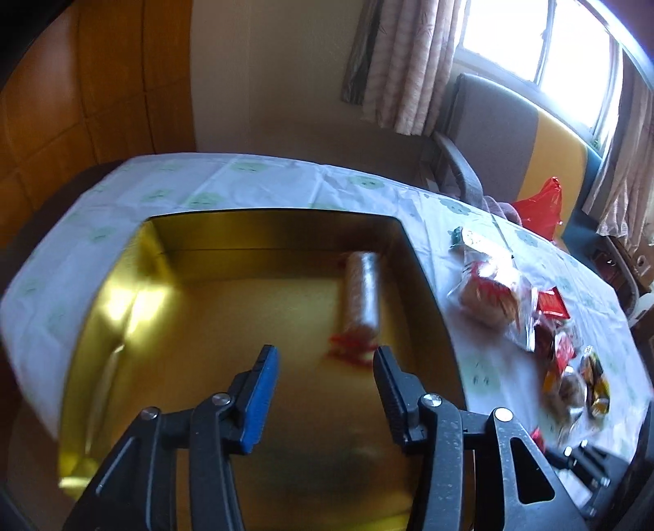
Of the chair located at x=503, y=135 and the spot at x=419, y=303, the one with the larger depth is the chair located at x=503, y=135.
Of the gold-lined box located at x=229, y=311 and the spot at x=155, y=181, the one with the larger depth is the spot at x=155, y=181.
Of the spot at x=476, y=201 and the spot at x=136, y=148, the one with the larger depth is the spot at x=136, y=148.
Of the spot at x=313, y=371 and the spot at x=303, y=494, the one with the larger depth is the spot at x=313, y=371.
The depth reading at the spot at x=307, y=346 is 20.5 cm.
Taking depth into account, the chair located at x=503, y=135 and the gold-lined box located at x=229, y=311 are 117.2 cm apart.
